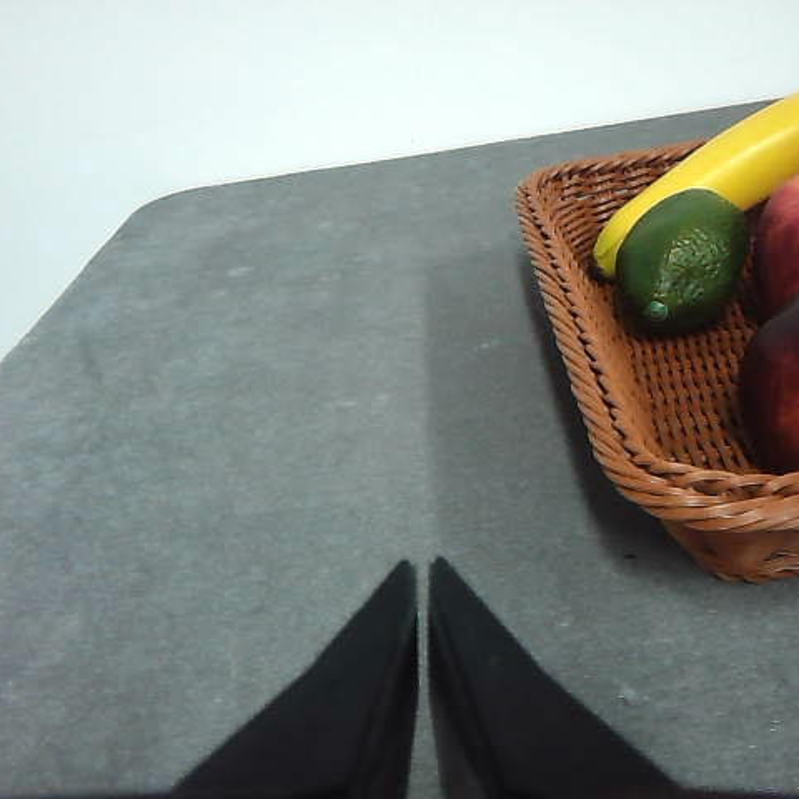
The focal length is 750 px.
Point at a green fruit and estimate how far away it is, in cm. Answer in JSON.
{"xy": [683, 253], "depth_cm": 33.5}
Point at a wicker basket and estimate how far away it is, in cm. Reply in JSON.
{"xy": [656, 398], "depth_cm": 32.8}
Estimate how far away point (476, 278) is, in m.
0.474
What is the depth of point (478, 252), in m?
0.505
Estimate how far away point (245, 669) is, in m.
0.255
